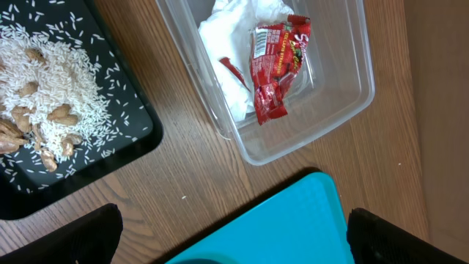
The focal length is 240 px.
- sideways + vertical offset from gripper axis to the small red snack wrapper at (281, 39)
Measure in inches. Reply in plain English.
- Move 2.0 inches right and 1.9 inches up.
- Where's the black tray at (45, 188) relative to the claw, left or right? Reply in plain English.
- I'd say left.
- tcp to the black tray along the approach axis, how far
Measure in inches. Reply in plain English.
- About 5.8 inches.
- How far into the scene is the small red snack wrapper at (281, 39), counting from the camera, in inches? Reply in plain English.
- The camera is 10.5 inches from the small red snack wrapper at (281, 39).
